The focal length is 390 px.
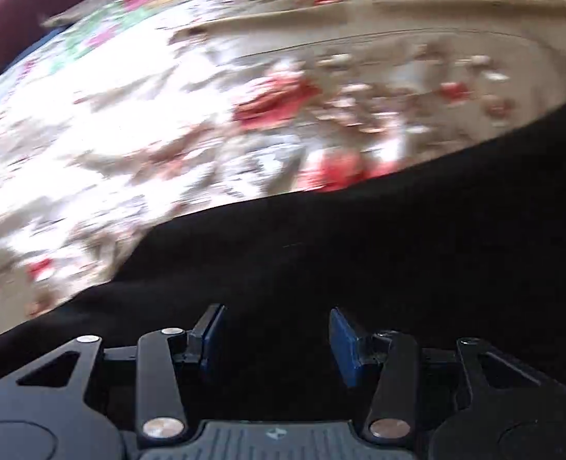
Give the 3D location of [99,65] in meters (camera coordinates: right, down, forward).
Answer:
(-0.315, -0.282, 0.569)

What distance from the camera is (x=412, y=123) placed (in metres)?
0.288

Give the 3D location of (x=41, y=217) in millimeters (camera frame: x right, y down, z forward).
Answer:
(-247, -13, 340)

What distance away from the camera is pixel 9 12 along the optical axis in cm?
136.5

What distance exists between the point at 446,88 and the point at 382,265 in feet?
0.694

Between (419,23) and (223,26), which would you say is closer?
(419,23)

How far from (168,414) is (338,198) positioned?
0.156m

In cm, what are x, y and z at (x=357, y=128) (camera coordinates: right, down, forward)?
(6.0, -8.2, 30.2)

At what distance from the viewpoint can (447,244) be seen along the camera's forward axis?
18.2 cm

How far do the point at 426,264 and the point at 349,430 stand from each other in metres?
0.131

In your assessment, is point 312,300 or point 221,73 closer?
point 312,300

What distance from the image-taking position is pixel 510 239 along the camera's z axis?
0.177m

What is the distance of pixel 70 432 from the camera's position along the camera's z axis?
0.054 meters

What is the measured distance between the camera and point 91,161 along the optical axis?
383 mm

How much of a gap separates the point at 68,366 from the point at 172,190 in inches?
9.79

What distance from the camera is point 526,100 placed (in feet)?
0.881

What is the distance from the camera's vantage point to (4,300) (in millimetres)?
276

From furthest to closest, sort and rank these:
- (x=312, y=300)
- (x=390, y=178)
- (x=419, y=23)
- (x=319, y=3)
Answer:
(x=319, y=3)
(x=419, y=23)
(x=390, y=178)
(x=312, y=300)

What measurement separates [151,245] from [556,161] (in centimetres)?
26.1

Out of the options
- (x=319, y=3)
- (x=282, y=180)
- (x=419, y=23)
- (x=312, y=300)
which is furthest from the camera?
(x=319, y=3)

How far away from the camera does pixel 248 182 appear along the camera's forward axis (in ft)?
0.974

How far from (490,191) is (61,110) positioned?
0.565 metres

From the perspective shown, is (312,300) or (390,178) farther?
(390,178)
